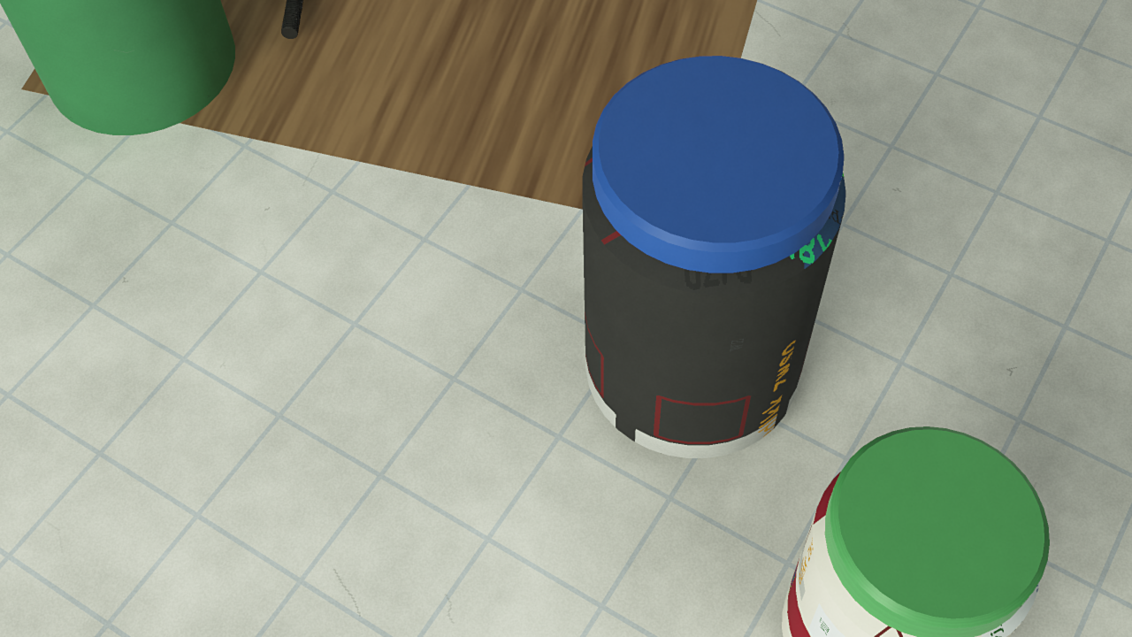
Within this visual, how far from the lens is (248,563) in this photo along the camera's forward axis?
48.5 centimetres

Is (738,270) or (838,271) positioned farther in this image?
(838,271)

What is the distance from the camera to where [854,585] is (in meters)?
0.372

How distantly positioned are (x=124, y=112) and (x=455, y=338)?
187 mm

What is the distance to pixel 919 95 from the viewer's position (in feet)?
1.959

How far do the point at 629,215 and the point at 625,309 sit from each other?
0.044 meters

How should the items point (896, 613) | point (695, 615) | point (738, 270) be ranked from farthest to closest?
point (695, 615)
point (738, 270)
point (896, 613)

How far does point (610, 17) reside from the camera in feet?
2.057

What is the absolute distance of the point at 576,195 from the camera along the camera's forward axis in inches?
22.49

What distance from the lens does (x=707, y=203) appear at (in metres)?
0.393

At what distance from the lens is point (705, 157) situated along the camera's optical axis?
0.402 metres

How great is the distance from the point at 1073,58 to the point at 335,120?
34.2cm

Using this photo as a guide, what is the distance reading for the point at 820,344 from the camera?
52.9 centimetres

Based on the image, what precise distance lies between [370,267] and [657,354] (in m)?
0.166

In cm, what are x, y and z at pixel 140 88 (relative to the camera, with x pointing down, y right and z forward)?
(-10.1, -18.6, 57.2)

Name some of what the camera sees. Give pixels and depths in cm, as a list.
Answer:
- bolt [292,19]: 61.4 cm

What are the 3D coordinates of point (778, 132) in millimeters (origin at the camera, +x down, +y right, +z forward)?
(-58, 66, 407)

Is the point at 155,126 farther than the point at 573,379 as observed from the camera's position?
Yes
